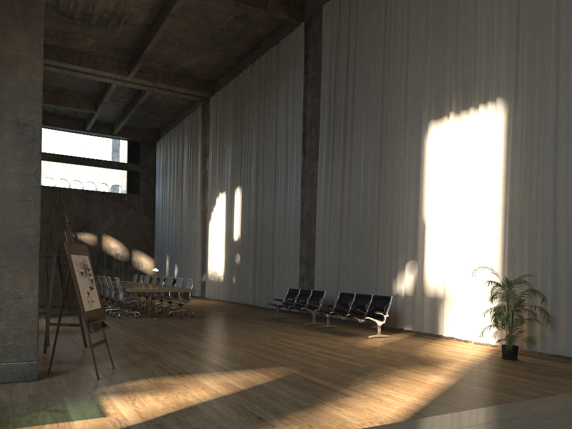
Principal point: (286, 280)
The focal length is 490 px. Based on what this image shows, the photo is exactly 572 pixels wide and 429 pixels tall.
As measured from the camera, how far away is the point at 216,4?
49.1 ft

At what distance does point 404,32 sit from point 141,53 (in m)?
10.6

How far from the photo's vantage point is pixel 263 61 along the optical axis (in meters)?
16.7

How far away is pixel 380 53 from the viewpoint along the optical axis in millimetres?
11385

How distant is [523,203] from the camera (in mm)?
8256

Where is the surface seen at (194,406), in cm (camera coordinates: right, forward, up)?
(-84, 453, -116)

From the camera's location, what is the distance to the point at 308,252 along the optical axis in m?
14.4

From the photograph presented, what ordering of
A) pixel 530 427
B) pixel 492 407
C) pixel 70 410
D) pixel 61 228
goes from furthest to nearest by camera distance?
1. pixel 61 228
2. pixel 70 410
3. pixel 492 407
4. pixel 530 427

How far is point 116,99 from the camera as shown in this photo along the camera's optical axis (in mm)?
23609

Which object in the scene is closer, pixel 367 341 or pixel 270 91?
pixel 367 341

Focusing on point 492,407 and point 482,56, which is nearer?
point 492,407

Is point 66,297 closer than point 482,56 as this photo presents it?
Yes

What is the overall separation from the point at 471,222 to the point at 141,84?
1620cm

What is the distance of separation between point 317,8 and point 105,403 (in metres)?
13.4

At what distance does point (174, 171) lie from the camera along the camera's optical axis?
25503mm

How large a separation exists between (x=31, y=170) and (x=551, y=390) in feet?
20.4

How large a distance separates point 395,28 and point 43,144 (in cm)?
5026

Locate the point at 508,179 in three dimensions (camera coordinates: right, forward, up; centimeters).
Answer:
(386, 853, 176)

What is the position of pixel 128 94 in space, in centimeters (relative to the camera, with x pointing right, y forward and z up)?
(-730, 2280, 868)

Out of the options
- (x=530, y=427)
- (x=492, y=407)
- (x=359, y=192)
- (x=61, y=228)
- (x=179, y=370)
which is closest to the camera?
(x=530, y=427)

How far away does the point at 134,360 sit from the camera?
6750 millimetres

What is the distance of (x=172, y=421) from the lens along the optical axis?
406 cm

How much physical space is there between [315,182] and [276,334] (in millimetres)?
5890
